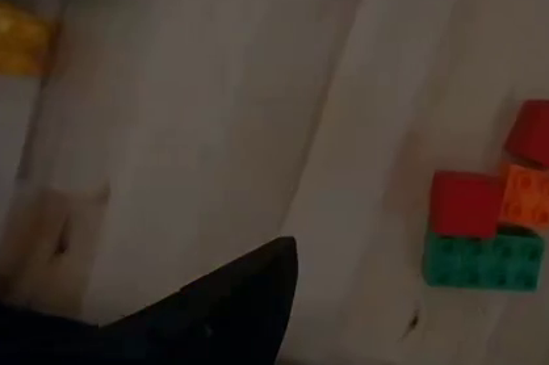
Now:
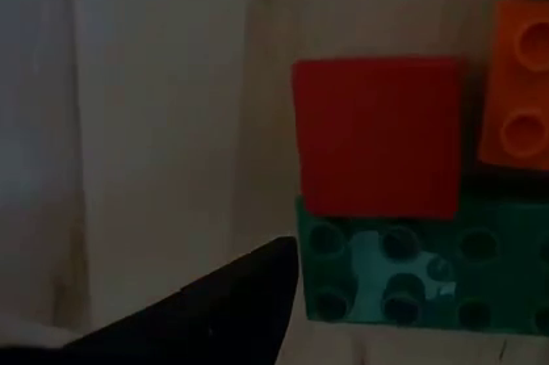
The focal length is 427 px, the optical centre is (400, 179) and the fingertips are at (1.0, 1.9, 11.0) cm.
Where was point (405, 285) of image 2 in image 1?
[477, 268]
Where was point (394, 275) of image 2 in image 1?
[474, 264]
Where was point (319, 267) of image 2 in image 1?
[445, 260]
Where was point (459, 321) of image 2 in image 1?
[496, 283]
